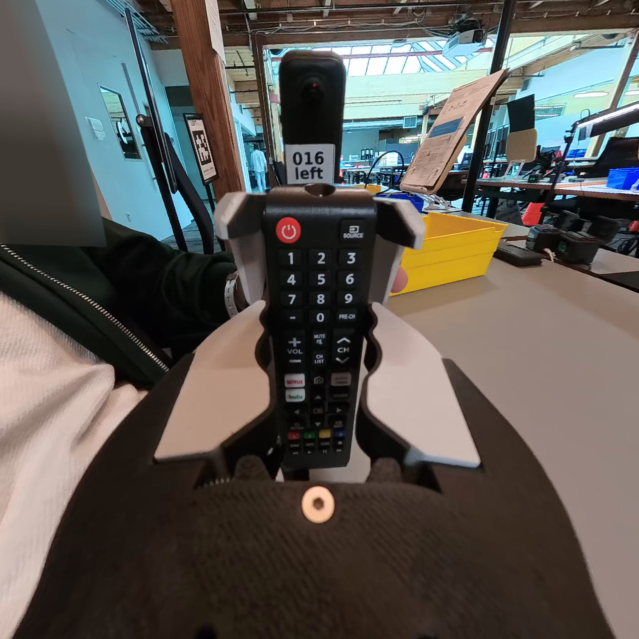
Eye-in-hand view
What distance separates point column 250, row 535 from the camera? It's about 1.8 in away.
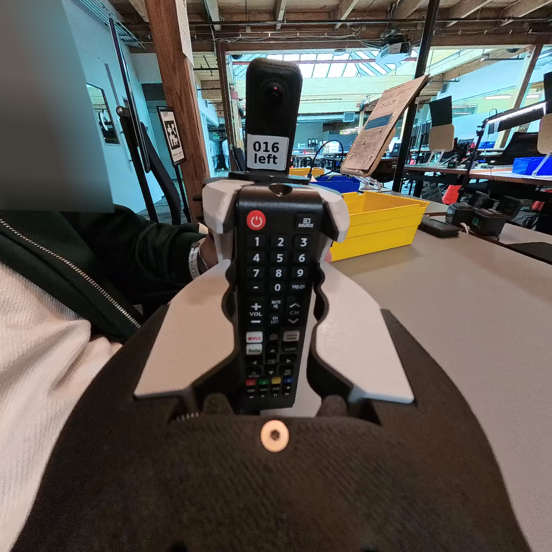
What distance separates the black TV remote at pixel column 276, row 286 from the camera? It's about 5.1 in away.
